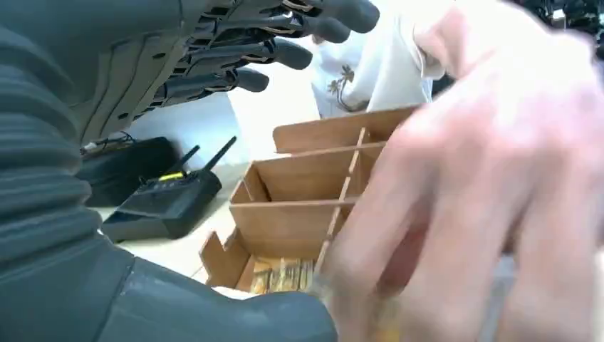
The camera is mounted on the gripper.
Input: From where this photo was taken, how far away is the tray at pixel (x=306, y=178)?
Output: 0.254 meters.
Input: Tell me the distance from the viewpoint to the spot at (x=117, y=167).
Output: 0.663 meters.
Input: Estimate the distance between the camera and the spot at (x=340, y=170).
Output: 0.236 meters.
Input: Need depth of the spot at (x=301, y=222) from the camera.
Output: 0.215 meters.
Input: Is the spot at (x=300, y=258) nearer to the camera than the spot at (x=174, y=225), or the other way round?
Output: The spot at (x=300, y=258).
Input: In this image, is the spot at (x=327, y=131) over 0.2 meters away from the camera?
Output: Yes.
Input: How far off is the spot at (x=244, y=269) from whoever took this picture?
Output: 0.251 meters.
Input: Between the spot at (x=117, y=167) and the tray at pixel (x=306, y=178), what's the distance?
Output: 0.583 meters.
